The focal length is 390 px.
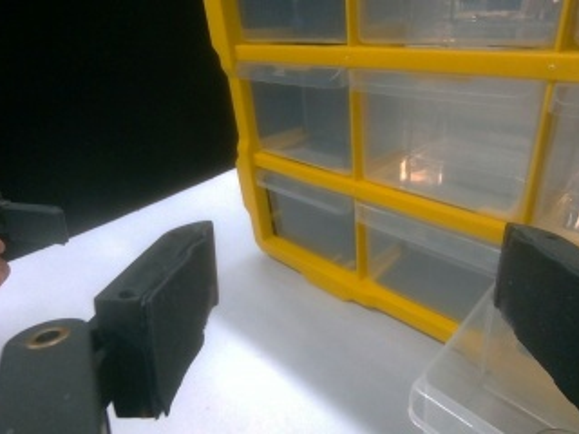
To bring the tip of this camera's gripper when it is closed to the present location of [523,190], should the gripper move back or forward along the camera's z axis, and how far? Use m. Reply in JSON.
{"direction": "forward", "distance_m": 0.098}

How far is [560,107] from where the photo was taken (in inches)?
6.72

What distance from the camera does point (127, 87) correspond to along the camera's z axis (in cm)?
52.2

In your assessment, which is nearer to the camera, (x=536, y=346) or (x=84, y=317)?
(x=536, y=346)

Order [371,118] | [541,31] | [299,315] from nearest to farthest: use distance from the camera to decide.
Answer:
[541,31] → [371,118] → [299,315]

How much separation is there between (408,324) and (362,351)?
47 mm

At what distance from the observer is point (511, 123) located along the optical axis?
203 mm

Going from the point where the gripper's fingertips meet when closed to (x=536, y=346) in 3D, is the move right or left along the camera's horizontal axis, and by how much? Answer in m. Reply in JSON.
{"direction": "right", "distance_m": 0.036}

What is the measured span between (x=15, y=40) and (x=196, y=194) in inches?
10.45

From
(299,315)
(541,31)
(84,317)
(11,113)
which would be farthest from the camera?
(11,113)

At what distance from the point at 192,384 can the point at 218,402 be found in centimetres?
2.8

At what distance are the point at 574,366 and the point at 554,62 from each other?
15.7cm

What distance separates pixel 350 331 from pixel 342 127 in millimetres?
166

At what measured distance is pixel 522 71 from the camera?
181 millimetres

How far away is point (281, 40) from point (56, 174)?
1.148ft

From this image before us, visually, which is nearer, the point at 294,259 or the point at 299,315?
the point at 299,315

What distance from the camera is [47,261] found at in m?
0.476

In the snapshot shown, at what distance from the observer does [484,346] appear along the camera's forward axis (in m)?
0.216

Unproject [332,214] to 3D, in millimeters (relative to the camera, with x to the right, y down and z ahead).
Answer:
(38, -2, 343)

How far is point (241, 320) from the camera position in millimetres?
352

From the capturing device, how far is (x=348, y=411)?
0.263 metres

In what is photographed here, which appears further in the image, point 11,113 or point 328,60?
point 11,113

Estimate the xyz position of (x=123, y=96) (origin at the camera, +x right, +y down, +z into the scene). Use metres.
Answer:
(-0.212, -0.155, 0.523)

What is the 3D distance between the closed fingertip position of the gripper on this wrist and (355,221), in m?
0.204

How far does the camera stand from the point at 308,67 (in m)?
0.281

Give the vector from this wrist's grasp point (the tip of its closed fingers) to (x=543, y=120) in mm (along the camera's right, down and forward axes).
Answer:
(108, -54, 72)

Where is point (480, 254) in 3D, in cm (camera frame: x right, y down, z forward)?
(11.8, 2.3, 23.4)
